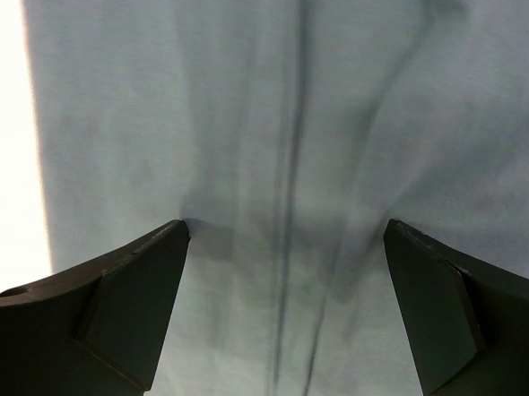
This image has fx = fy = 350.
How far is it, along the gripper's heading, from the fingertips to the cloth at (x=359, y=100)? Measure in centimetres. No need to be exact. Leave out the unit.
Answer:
3
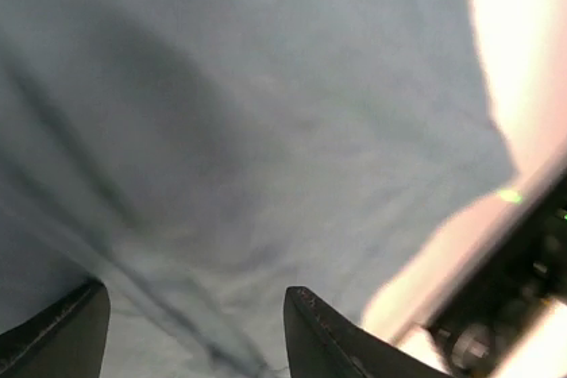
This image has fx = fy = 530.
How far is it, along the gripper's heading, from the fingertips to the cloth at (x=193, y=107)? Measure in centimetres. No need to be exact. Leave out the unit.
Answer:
3
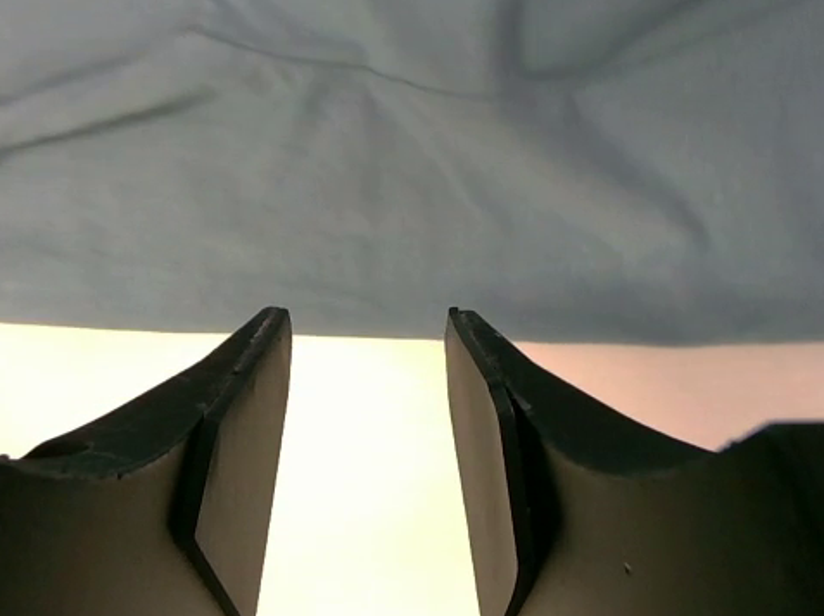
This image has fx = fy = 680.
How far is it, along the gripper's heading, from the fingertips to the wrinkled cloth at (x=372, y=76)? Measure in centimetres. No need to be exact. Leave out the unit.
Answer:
11
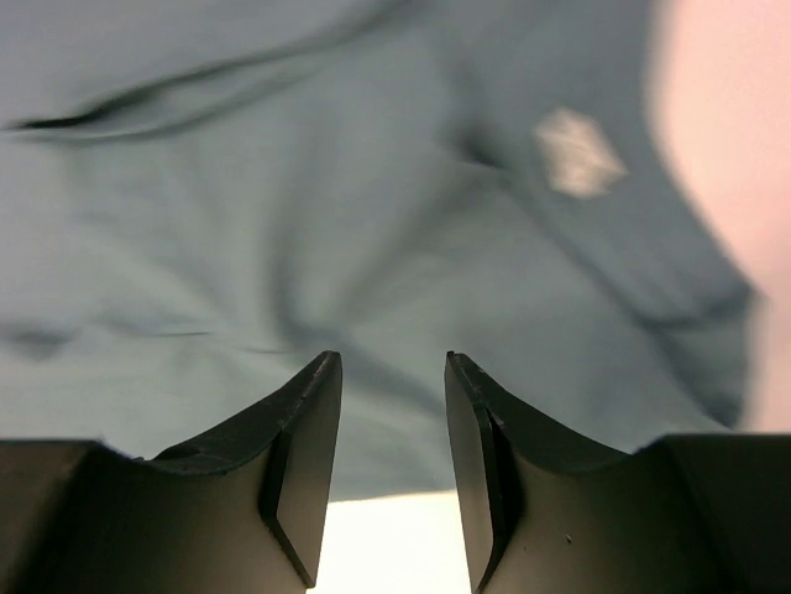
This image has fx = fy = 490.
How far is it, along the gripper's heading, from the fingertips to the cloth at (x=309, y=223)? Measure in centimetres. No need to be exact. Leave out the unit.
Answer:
8
